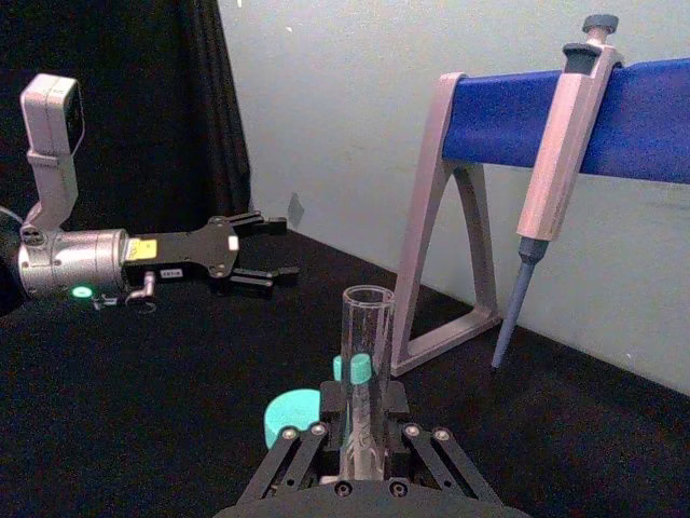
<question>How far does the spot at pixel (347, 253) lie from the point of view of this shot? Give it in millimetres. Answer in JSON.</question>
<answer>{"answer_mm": 753}</answer>
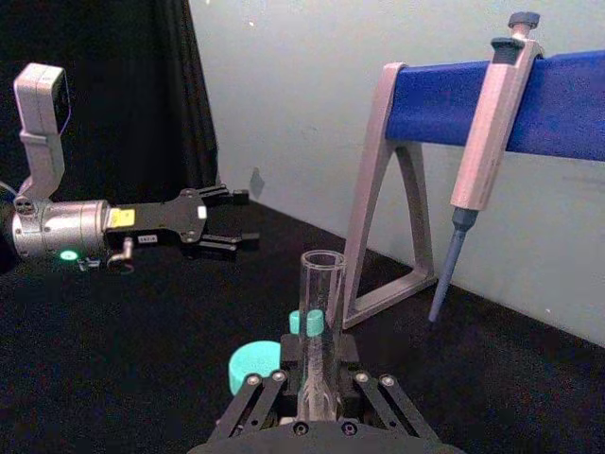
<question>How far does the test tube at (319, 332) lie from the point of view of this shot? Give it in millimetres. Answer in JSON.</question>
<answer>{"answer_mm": 139}</answer>
